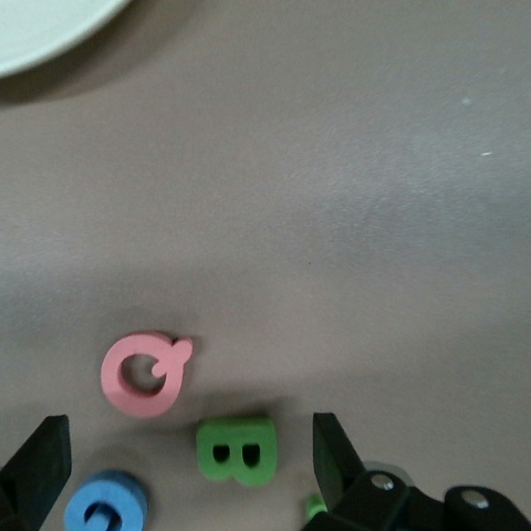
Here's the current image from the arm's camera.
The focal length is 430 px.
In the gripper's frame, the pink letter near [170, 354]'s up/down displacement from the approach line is 2.5 cm up.
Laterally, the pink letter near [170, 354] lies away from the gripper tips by 0.8 cm left.
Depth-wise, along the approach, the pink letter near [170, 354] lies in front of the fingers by 0.6 cm.
